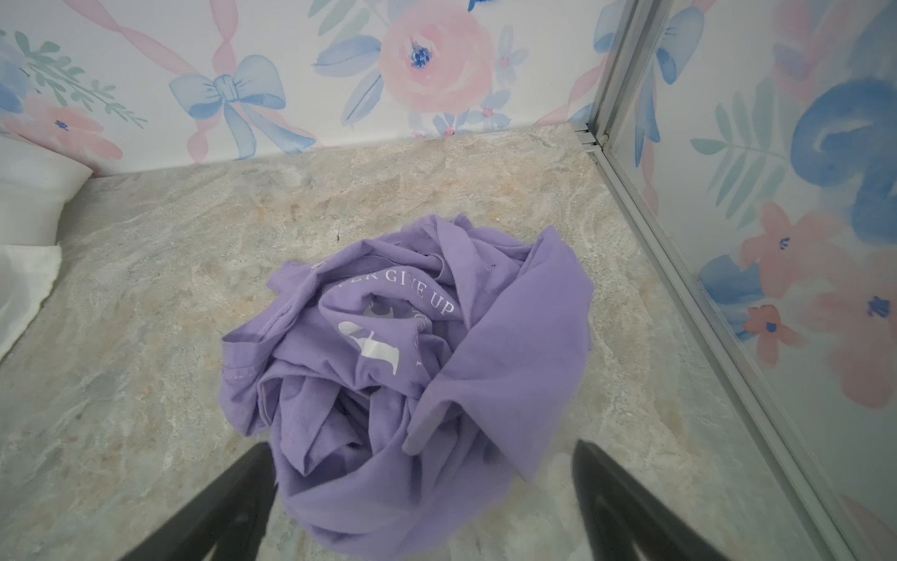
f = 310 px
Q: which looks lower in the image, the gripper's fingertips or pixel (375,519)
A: pixel (375,519)
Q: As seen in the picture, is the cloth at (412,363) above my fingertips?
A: yes
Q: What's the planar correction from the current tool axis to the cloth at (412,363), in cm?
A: 0.5 cm left, then 3.9 cm down
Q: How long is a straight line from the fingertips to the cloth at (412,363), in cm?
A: 9.4 cm
